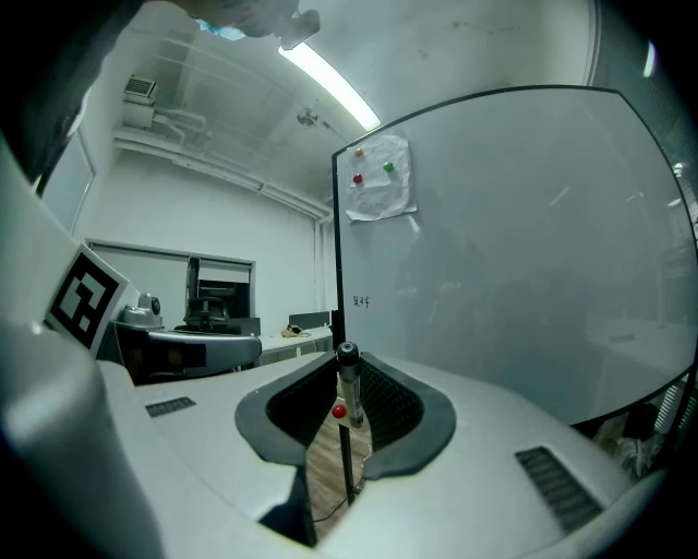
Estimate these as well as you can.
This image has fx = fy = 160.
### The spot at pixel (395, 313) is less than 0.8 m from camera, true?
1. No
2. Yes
2

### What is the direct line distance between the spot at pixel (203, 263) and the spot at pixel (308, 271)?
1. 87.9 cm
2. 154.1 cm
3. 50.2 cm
2

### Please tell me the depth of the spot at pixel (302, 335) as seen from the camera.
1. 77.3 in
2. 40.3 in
1

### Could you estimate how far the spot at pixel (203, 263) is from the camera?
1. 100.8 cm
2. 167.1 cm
2

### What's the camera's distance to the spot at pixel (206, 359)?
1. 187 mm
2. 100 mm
2

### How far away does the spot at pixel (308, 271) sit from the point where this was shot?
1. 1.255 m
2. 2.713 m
2

